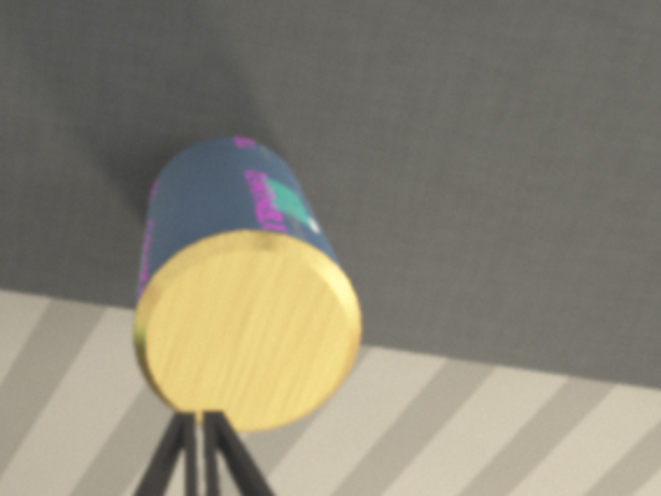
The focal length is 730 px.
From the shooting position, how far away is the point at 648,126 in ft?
1.115

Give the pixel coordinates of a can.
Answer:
(240, 292)

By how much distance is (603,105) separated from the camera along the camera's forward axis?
1.091 feet

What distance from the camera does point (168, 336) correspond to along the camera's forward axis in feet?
0.654

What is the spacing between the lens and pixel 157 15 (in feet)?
0.928

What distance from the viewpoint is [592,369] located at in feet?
1.255

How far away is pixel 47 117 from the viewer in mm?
288

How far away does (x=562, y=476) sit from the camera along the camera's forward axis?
40.8 centimetres

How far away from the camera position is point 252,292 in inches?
7.84
